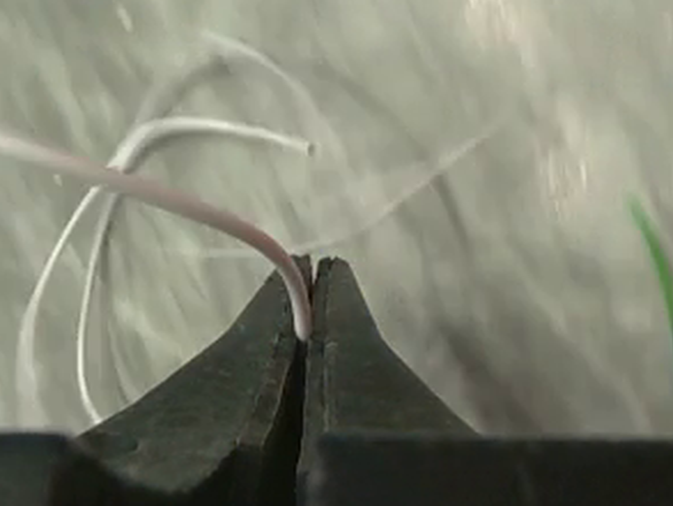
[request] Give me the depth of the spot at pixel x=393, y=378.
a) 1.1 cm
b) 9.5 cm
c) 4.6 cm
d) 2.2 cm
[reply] b
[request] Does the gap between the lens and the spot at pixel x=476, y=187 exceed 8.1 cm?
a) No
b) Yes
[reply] b
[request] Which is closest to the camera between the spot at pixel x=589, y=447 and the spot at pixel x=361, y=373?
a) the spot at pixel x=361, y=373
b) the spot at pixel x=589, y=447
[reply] b
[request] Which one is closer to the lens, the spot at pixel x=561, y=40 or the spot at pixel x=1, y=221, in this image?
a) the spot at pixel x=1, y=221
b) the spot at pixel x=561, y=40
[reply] b
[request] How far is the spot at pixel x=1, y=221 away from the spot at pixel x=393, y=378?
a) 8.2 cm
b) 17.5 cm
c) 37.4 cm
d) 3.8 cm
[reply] b
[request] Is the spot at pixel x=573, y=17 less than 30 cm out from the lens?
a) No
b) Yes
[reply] b
